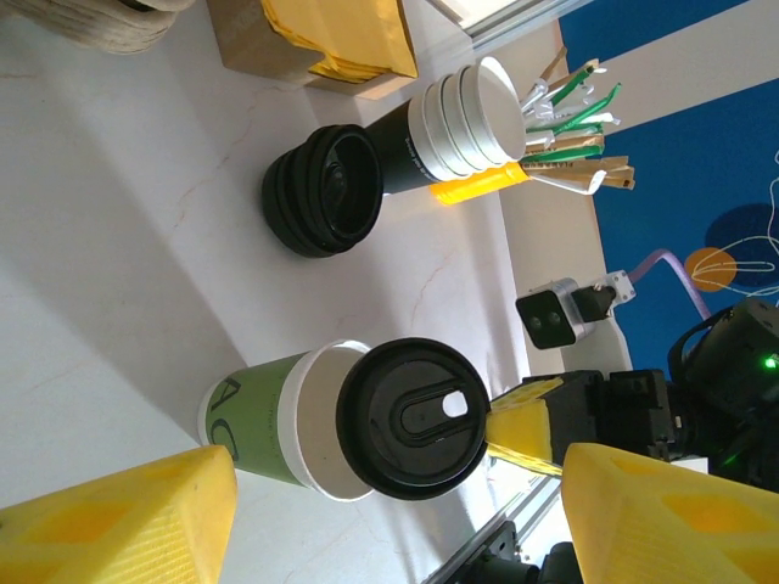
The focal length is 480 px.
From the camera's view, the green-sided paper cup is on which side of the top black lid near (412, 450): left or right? left
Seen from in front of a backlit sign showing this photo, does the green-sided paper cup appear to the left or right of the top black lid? left
